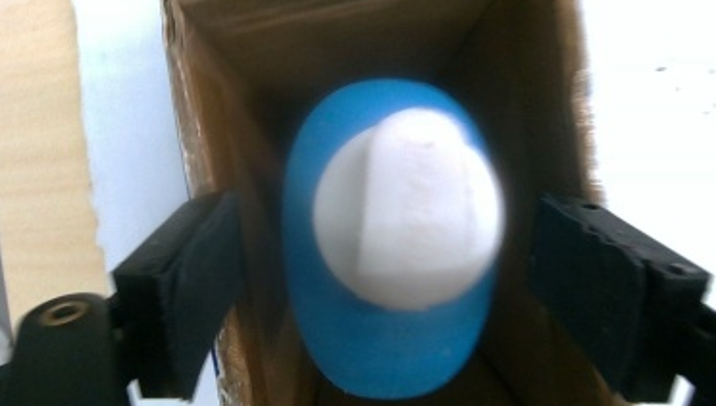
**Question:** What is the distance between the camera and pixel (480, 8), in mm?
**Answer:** The camera is 137 mm from pixel (480, 8).

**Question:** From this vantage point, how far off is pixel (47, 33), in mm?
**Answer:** Somewhere near 281 mm.

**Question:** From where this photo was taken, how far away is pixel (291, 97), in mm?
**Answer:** The depth is 188 mm.

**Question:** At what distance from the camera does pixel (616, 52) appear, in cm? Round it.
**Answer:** Approximately 27 cm.

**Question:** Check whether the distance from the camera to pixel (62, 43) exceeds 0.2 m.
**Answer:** Yes.

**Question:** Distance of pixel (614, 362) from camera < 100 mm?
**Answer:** Yes.

